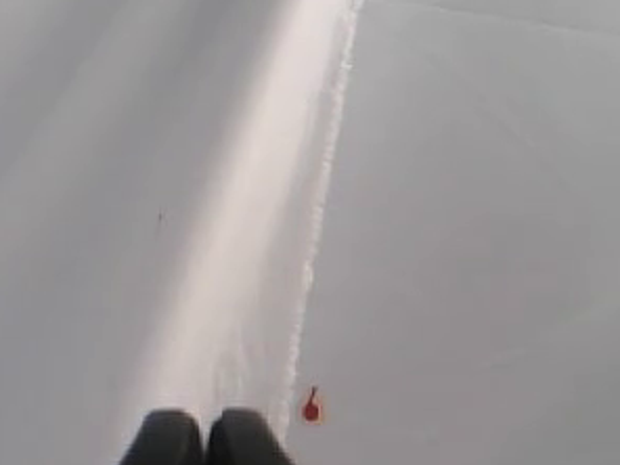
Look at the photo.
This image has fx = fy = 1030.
Could you estimate how far pixel (556, 298) is from the camera in cm?
About 69.7 centimeters.
Depth of pixel (570, 72) from the viewer in cm?
That's 70.1 centimeters.
Depth of pixel (273, 95) from the viewer in cm?
The camera is 70.5 centimeters from pixel (273, 95).
